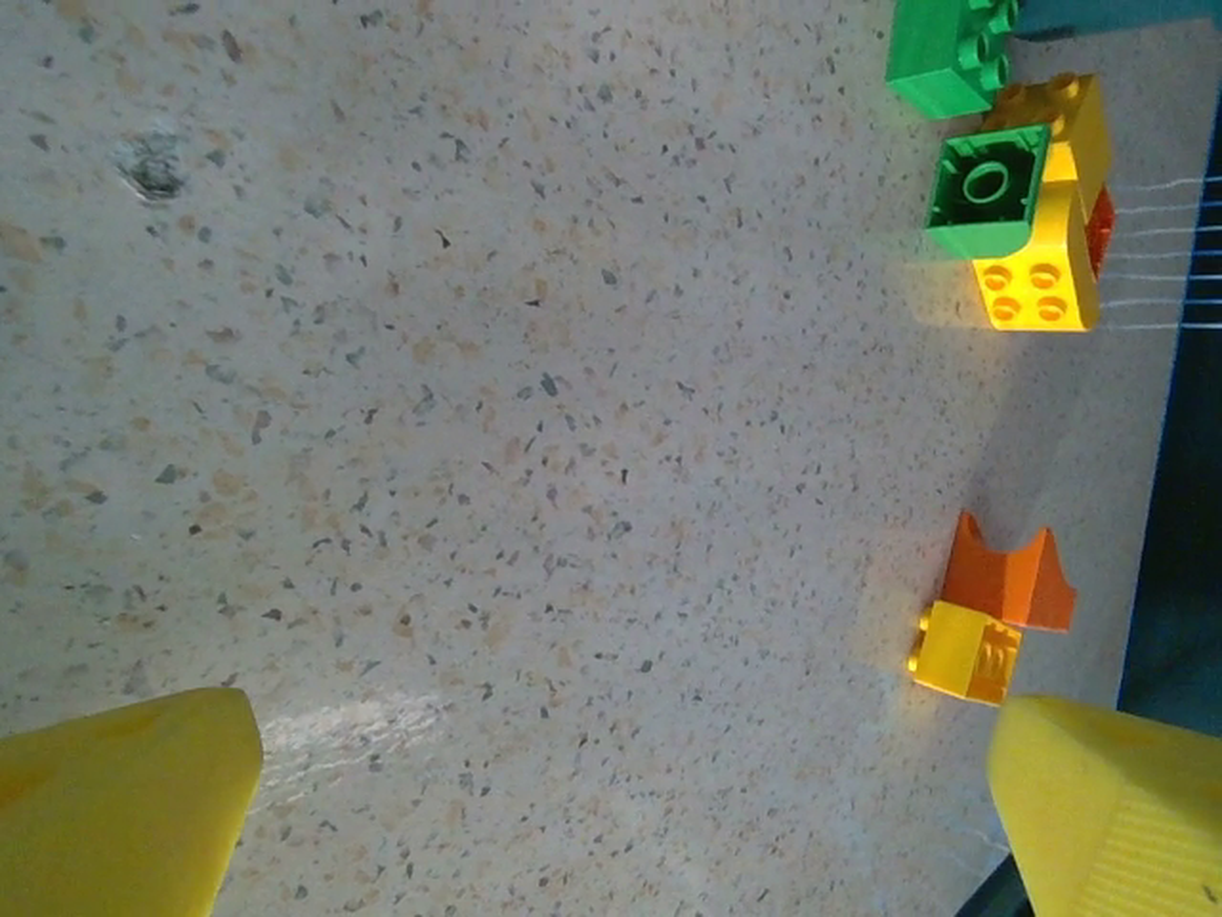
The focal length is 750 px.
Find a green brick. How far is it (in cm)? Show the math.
Position in the image: (986, 182)
Opposite edges: (972, 257), (998, 130)
Size in the image = sqrt((998 - 972)^2 + (257 - 130)^2) = 130 px
True size ≈ 4.0 cm
Depth = focal length * true size / size in the image = 750 * 4.0 / 130 = 23.1 cm
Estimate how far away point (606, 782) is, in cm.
17.3
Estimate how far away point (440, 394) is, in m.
0.129
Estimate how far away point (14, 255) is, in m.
0.087
